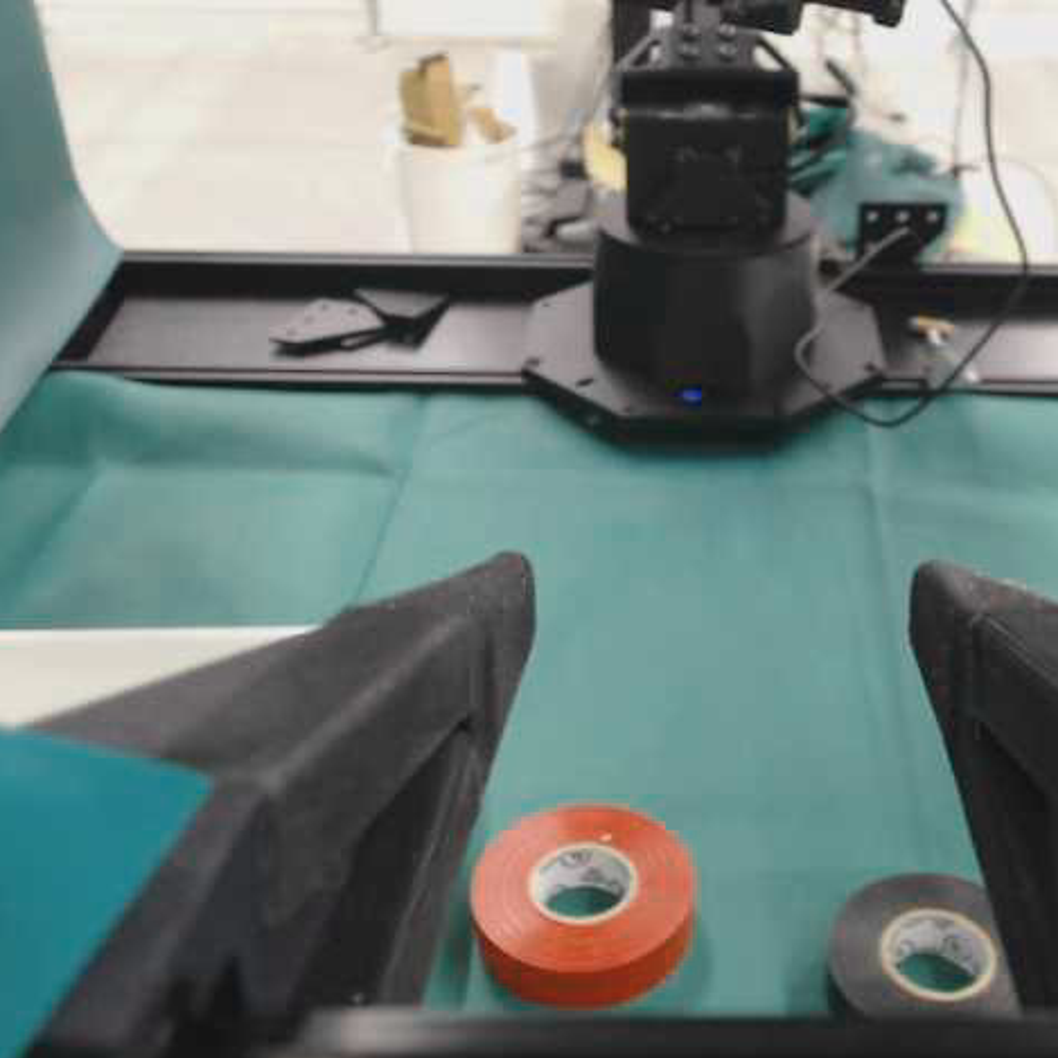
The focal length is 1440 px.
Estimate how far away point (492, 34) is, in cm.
372.8
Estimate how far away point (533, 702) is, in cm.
58.8
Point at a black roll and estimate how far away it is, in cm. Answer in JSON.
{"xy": [867, 959], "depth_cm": 45.3}
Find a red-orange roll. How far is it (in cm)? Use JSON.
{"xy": [578, 946], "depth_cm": 45.4}
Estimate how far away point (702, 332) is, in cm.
76.8
